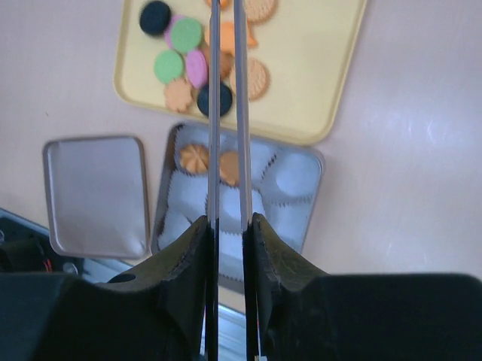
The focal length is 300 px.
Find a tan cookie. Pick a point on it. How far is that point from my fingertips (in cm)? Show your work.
Where the fingertips would meet: at (231, 221), depth: about 14.9 cm
Tan cookie: at (178, 92), depth: about 38.5 cm
Ahead = object depth - fingertip depth = 38.5 - 14.9 = 23.6 cm
Right of the fingertips: about -7.8 cm
Down from the fingertips: about -13.7 cm
Straight-line distance = sqrt(ahead^2 + right^2 + down^2) = sqrt(23.6^2 + (-7.8)^2 + (-13.7)^2) = 28.4 cm
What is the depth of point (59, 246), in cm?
49.2
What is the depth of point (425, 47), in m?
0.311
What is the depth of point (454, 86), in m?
0.308
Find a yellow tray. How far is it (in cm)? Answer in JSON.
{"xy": [306, 41], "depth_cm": 34.2}
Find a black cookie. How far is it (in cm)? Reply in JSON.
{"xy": [154, 19], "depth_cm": 37.9}
